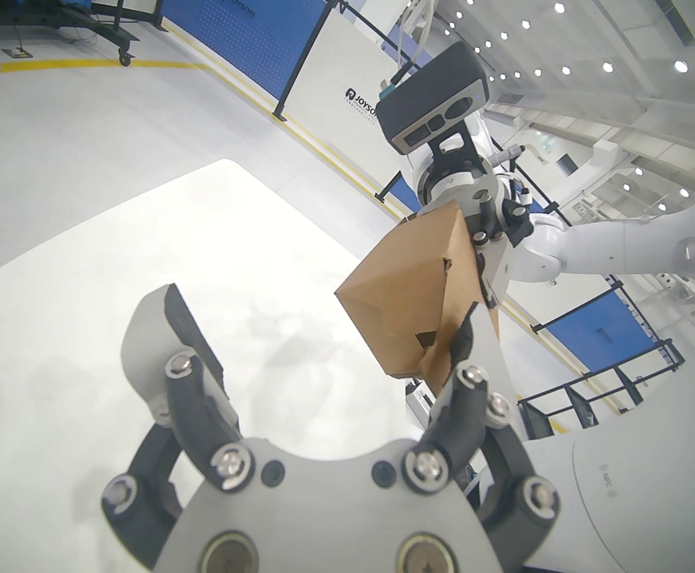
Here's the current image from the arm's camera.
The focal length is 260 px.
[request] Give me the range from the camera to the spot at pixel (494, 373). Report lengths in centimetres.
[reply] Estimated at 8.6cm.
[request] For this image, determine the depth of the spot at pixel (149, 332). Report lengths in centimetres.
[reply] It's about 8.0cm away.
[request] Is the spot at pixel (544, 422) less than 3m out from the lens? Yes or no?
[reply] yes
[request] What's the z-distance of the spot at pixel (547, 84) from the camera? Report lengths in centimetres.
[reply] It's roughly 439.2cm from the lens.
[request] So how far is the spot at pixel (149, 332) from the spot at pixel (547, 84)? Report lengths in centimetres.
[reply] 705.8cm
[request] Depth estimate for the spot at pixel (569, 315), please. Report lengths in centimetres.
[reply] 326.7cm.
